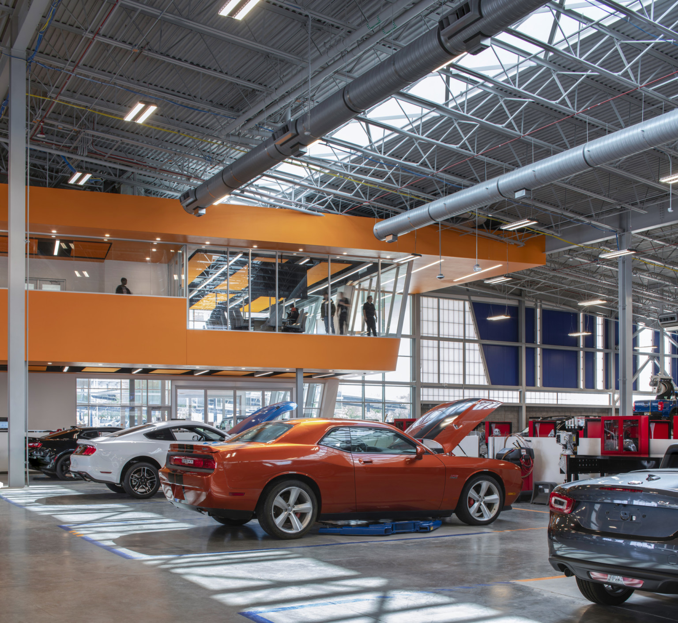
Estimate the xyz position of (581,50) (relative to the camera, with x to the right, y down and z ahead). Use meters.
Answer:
(5.35, -5.77, 14.77)

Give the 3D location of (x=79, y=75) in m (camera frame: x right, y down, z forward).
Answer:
(-5.61, -5.10, 14.47)

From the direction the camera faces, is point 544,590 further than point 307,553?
No

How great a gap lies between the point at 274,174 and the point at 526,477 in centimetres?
1166

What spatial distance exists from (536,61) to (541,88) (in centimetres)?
107

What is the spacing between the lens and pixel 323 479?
7.95m

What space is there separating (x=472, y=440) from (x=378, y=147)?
8.73 m

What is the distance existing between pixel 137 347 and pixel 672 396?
15.8 m

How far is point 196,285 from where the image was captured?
66.4 ft

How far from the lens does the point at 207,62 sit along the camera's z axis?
583 inches

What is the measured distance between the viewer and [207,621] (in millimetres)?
4566

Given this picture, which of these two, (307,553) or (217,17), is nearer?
(307,553)

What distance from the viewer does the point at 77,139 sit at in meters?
17.9

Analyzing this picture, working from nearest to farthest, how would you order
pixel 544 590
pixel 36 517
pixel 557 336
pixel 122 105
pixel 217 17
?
pixel 544 590
pixel 36 517
pixel 217 17
pixel 122 105
pixel 557 336

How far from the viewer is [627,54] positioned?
14.8m

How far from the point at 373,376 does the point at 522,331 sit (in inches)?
438

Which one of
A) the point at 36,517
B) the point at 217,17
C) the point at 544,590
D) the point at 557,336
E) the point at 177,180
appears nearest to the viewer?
the point at 544,590

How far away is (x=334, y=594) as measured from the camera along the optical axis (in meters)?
5.34

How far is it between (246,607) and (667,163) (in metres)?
19.4

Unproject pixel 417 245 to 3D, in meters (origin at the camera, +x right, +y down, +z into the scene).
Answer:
(2.65, -2.22, 22.47)

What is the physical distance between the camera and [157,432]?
1233 cm

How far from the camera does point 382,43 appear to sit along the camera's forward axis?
13422 mm

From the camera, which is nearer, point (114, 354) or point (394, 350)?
point (114, 354)
